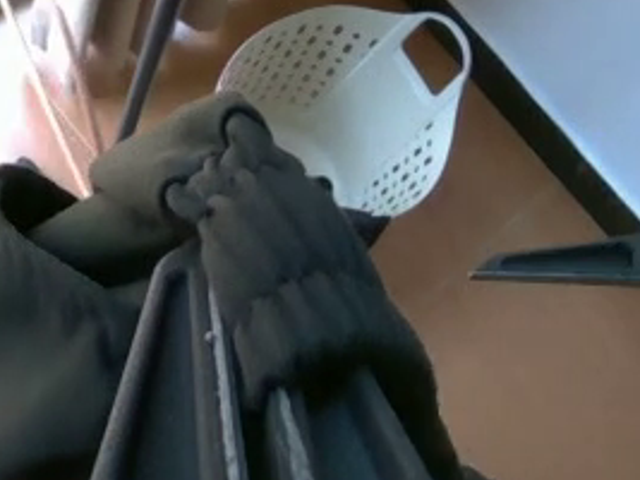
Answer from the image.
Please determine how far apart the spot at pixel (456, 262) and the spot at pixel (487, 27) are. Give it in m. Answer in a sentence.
Measured point to point, the spot at pixel (456, 262) and the spot at pixel (487, 27) are 0.49 m apart.
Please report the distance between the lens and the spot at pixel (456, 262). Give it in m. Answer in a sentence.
From where the picture was taken, the spot at pixel (456, 262) is about 1.68 m away.
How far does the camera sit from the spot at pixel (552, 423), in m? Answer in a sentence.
Looking through the camera, the spot at pixel (552, 423) is about 1.64 m away.
